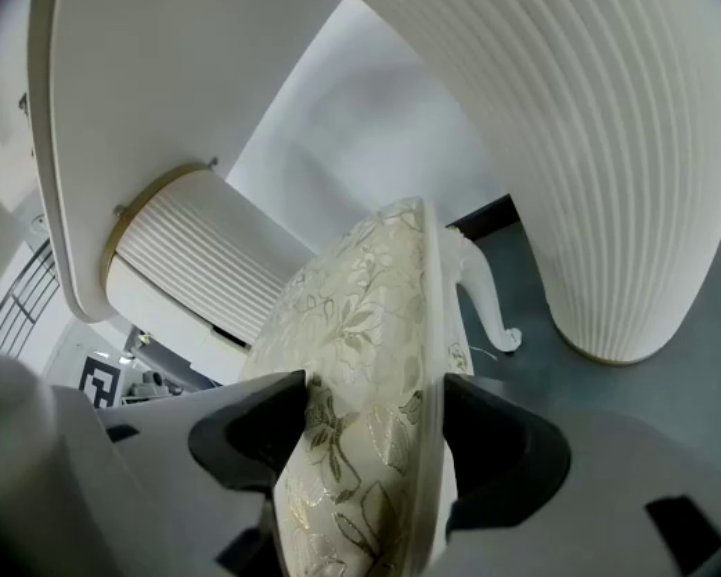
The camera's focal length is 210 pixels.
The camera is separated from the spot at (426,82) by 340 mm.
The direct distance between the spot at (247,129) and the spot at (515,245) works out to 809 mm.
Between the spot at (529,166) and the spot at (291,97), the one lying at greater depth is the spot at (291,97).
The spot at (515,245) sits 484 mm from the camera.
